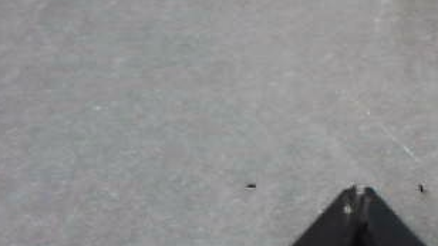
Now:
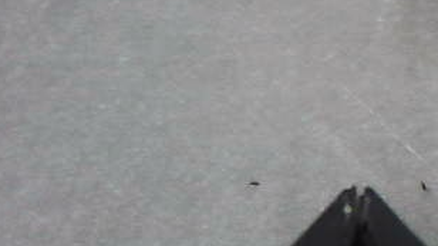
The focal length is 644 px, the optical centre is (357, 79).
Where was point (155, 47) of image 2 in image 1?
[152, 48]
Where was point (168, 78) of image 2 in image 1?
[165, 80]
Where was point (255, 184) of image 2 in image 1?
[252, 186]
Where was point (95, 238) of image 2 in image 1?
[91, 241]
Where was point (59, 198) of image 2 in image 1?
[54, 200]
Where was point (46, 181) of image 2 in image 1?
[41, 183]
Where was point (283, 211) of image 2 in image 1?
[280, 213]
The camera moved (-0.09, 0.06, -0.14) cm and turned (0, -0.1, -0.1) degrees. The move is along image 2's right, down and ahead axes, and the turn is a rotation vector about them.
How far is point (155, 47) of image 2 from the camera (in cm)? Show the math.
Same point in image 1: (152, 48)
Lens distortion: small
Without the rotation = (152, 48) rotated by (0, 0.1, 0.1) degrees = (153, 48)
Shift in x = 153 − 155 = -2 px, too small to triangulate
Estimated depth ≈ 37.0 cm
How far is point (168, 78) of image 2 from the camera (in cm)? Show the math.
Same point in image 1: (165, 80)
Lens distortion: small
Without the rotation = (165, 80) rotated by (0, 0.1, 0.1) degrees = (166, 80)
Shift in x = 166 − 168 = -2 px, too small to triangulate
Estimated depth ≈ 34.5 cm
